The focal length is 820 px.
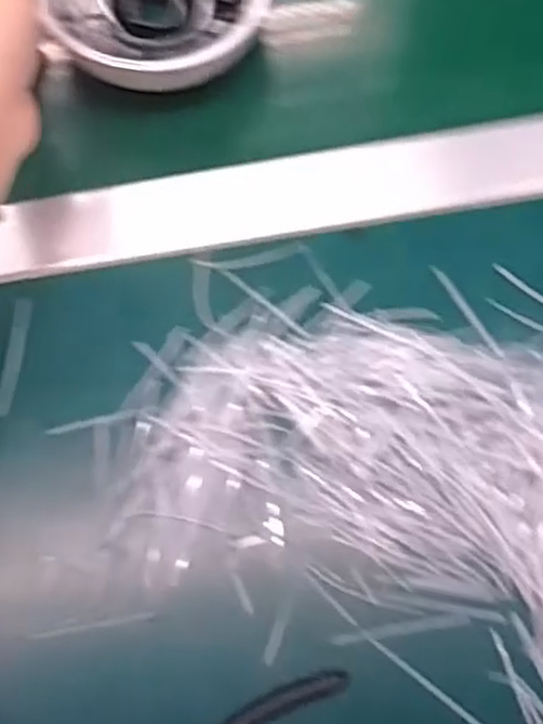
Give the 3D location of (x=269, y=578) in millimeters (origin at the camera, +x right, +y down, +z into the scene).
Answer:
(-1, 92, 344)

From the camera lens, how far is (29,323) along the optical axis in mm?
383

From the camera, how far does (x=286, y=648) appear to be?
338 mm

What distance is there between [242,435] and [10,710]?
0.500 feet

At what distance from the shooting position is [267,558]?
1.136 feet

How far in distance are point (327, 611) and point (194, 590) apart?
57 mm

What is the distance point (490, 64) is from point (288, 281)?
16.65 inches

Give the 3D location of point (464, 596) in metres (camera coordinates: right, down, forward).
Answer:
(0.081, 0.099, 0.343)

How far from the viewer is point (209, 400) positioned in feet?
1.206

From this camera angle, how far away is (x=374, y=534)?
0.350 meters

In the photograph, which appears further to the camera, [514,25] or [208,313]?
[514,25]

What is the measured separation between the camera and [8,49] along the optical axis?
1.091ft

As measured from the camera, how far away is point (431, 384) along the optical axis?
36.8cm

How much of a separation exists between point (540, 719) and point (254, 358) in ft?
0.632

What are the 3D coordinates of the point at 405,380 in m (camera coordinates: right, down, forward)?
(0.060, 0.009, 0.368)

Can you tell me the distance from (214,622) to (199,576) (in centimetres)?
2.0

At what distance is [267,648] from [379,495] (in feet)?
0.262

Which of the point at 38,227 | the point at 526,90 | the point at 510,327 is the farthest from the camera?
the point at 526,90

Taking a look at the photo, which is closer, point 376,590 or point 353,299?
point 376,590

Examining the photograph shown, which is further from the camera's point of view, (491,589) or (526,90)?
(526,90)

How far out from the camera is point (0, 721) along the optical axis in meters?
0.342

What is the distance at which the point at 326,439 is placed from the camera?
36.0cm

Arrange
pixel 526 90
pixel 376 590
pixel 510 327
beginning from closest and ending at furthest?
pixel 376 590
pixel 510 327
pixel 526 90
